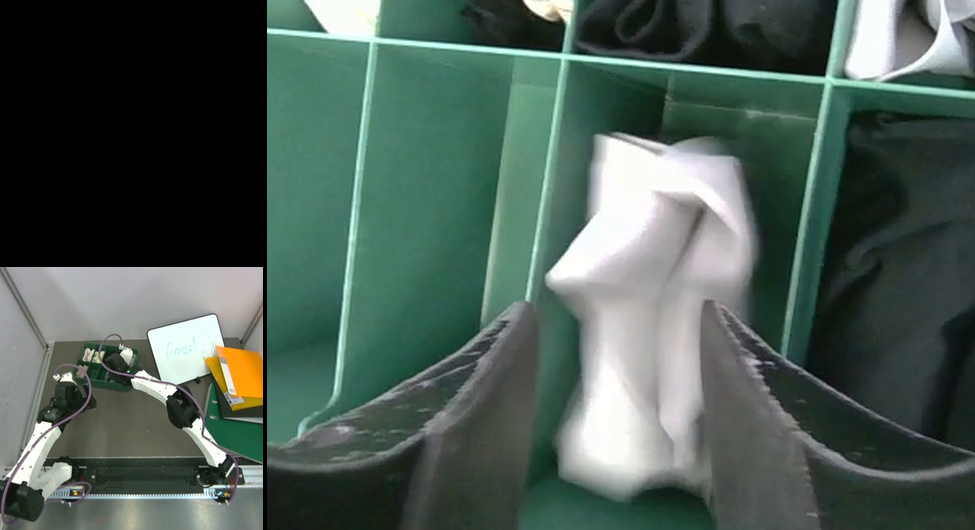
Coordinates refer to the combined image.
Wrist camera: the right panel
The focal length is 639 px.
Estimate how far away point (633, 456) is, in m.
0.156
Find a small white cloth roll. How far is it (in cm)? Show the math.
Pixel: (644, 273)
Edge pixels: (608, 496), (674, 144)
Size in the image = sqrt((674 - 608)^2 + (496 - 144)^2) = 358 px
Physical size: about 9.1 cm
Distance from the camera = focal length * physical size / size in the image = 639 * 9.1 / 358 = 16.2 cm
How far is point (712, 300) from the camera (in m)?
0.146
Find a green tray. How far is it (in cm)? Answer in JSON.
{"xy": [441, 208], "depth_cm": 20.3}
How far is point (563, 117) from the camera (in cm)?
14.4
